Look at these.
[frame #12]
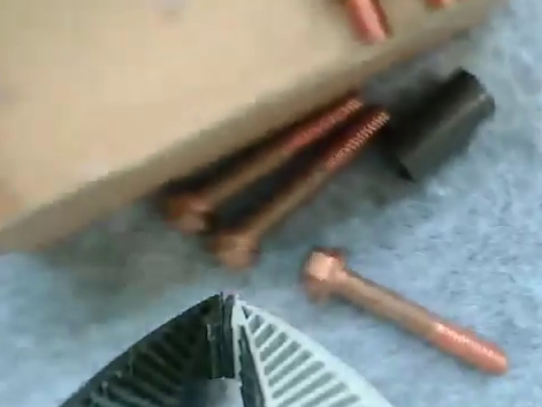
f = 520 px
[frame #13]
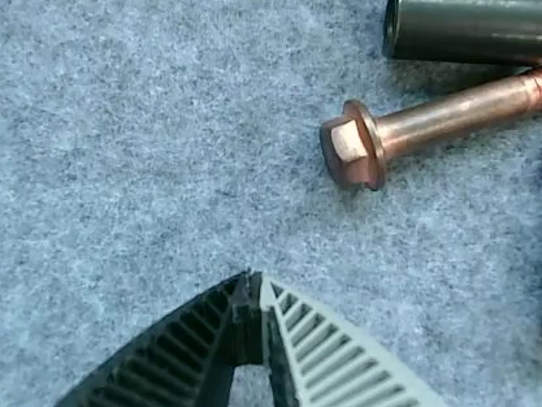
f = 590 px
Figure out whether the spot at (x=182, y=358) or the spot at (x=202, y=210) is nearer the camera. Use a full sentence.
Of the spot at (x=202, y=210) and the spot at (x=182, y=358), the one in front from the camera's view is the spot at (x=182, y=358).
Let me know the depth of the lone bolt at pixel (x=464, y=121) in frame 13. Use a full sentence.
From the lens, the lone bolt at pixel (x=464, y=121) in frame 13 is about 4.9 inches away.
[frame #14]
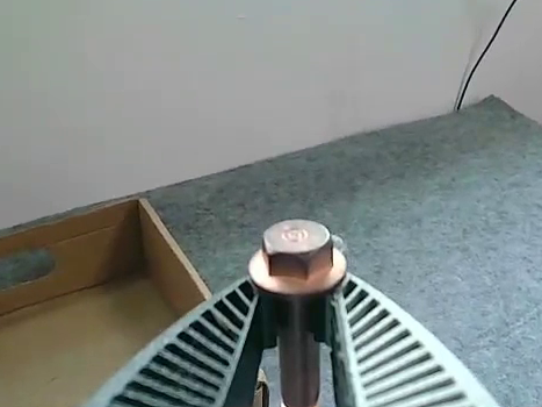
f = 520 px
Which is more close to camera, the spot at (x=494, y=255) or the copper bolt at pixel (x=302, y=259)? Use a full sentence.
Of the spot at (x=494, y=255) and the copper bolt at pixel (x=302, y=259), the lower depth value goes to the copper bolt at pixel (x=302, y=259).
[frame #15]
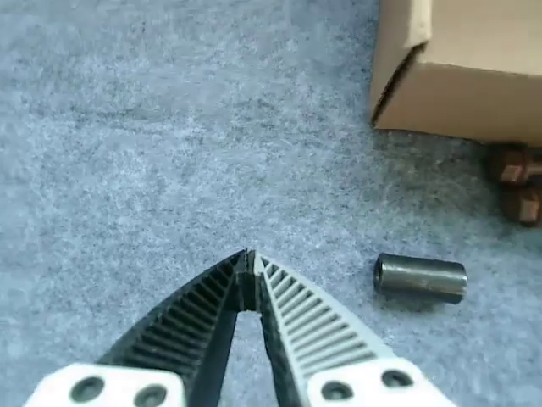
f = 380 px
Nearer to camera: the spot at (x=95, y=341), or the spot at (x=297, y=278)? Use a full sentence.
Between the spot at (x=95, y=341) and the spot at (x=297, y=278), the one that comes first in depth is the spot at (x=297, y=278).
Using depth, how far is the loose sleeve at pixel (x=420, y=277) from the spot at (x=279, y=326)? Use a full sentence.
The straight-line distance between the loose sleeve at pixel (x=420, y=277) and the spot at (x=279, y=326) is 3.4 inches.
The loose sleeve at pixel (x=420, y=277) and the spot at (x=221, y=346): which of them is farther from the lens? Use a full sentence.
Comparing how far the loose sleeve at pixel (x=420, y=277) and the spot at (x=221, y=346) are from the camera, the farther is the loose sleeve at pixel (x=420, y=277).
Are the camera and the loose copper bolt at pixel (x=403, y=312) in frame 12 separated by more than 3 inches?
Yes
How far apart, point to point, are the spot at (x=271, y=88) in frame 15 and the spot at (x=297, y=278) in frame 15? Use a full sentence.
Measured in 3D, the distance from the spot at (x=271, y=88) in frame 15 to the spot at (x=297, y=278) in frame 15 is 4.4 inches.
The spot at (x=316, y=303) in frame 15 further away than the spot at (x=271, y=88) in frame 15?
No
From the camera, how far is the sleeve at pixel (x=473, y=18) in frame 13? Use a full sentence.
The photo places the sleeve at pixel (x=473, y=18) in frame 13 at a depth of 4.8 inches.
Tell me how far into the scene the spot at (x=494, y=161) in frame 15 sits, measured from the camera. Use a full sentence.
Judging by eye, the spot at (x=494, y=161) in frame 15 is 6.6 inches from the camera.
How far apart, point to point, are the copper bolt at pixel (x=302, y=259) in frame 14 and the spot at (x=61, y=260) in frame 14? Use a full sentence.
Taking depth into account, the copper bolt at pixel (x=302, y=259) in frame 14 and the spot at (x=61, y=260) in frame 14 are 12.3 inches apart.
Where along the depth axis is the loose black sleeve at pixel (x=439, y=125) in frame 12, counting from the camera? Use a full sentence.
The camera depth at the loose black sleeve at pixel (x=439, y=125) in frame 12 is 6.3 inches.
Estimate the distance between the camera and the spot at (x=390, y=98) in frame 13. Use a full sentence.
From where the picture was taken, the spot at (x=390, y=98) in frame 13 is about 5.3 inches away.
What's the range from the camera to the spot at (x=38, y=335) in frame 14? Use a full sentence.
From where the picture was taken, the spot at (x=38, y=335) in frame 14 is about 14.4 inches away.
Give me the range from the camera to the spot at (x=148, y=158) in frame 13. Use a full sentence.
Seen from the camera, the spot at (x=148, y=158) in frame 13 lies at a depth of 5.3 inches.
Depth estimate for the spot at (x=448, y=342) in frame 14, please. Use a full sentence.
Seen from the camera, the spot at (x=448, y=342) in frame 14 lies at a depth of 14.5 inches.
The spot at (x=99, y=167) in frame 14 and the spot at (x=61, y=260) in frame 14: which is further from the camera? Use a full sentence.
Of the spot at (x=99, y=167) in frame 14 and the spot at (x=61, y=260) in frame 14, the one farther from the camera is the spot at (x=99, y=167) in frame 14.
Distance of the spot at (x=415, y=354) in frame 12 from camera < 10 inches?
Yes
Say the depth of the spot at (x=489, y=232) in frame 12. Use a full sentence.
The spot at (x=489, y=232) in frame 12 is at a depth of 6.9 inches.
